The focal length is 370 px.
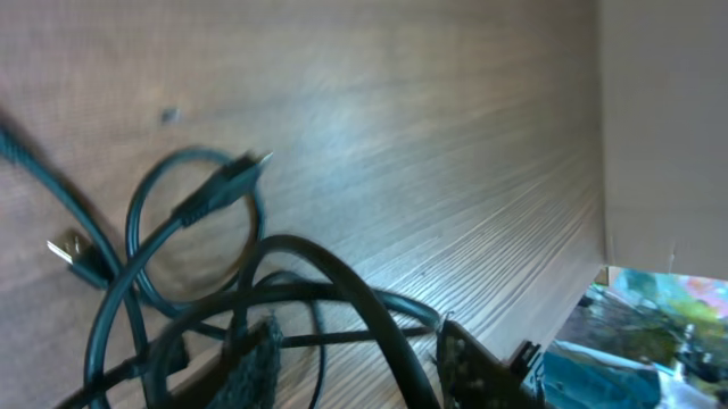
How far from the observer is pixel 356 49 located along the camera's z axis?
0.29 m

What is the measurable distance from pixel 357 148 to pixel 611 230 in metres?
0.71

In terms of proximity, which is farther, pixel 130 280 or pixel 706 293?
pixel 706 293

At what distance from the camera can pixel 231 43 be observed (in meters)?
0.22

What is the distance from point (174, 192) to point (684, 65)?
2.565ft

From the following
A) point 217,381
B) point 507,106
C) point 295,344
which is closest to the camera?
point 217,381

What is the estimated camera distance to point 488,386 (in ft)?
0.20

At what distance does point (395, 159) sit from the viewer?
0.33 metres

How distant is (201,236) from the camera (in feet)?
0.71

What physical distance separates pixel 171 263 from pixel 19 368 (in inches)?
2.97

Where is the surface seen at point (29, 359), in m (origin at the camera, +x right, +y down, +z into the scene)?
(-0.155, 0.071, 0.169)

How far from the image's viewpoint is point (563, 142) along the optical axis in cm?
58.5

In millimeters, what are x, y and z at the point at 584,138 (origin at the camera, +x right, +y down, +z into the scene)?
(386, -119, 643)

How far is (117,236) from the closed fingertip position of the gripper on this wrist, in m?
0.16

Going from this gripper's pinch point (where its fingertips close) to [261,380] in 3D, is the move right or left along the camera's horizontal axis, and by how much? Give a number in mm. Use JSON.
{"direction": "left", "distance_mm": 21}

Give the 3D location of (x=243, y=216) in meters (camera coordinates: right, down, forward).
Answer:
(-0.077, 0.007, 0.235)

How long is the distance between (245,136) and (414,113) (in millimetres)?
166

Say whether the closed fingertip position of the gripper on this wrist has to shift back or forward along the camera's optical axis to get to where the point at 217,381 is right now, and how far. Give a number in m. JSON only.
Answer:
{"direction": "back", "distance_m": 0.034}

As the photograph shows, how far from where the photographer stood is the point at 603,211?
750 mm

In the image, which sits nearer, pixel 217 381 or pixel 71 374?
pixel 217 381

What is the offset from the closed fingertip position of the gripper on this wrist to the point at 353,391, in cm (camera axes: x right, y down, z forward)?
(-0.9, 12.3, 21.4)

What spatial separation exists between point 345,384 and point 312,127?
20.8 centimetres

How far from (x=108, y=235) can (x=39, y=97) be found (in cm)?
7.0

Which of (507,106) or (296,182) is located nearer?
(296,182)

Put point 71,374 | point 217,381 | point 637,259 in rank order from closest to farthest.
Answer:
point 217,381
point 71,374
point 637,259

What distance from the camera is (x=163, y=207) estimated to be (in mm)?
203

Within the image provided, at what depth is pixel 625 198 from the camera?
731mm
